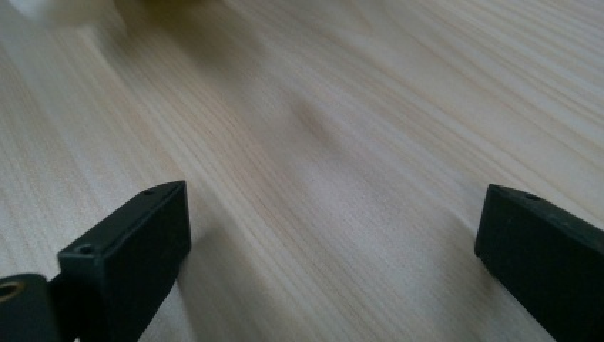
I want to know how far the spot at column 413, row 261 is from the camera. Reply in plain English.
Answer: In this image, the depth of the spot at column 413, row 261 is roughly 10 cm.
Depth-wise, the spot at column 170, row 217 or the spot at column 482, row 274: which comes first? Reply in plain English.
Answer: Of the spot at column 170, row 217 and the spot at column 482, row 274, the shallower in depth is the spot at column 170, row 217.
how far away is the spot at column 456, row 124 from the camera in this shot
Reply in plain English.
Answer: The spot at column 456, row 124 sits 12 cm from the camera.
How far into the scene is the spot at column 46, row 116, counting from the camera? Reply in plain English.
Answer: The spot at column 46, row 116 is at a depth of 12 cm.
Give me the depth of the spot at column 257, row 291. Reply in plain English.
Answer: From the look of it, the spot at column 257, row 291 is 9 cm from the camera.
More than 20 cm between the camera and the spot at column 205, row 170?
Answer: no
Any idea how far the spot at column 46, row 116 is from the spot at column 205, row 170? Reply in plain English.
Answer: The straight-line distance between the spot at column 46, row 116 and the spot at column 205, row 170 is 7 cm.
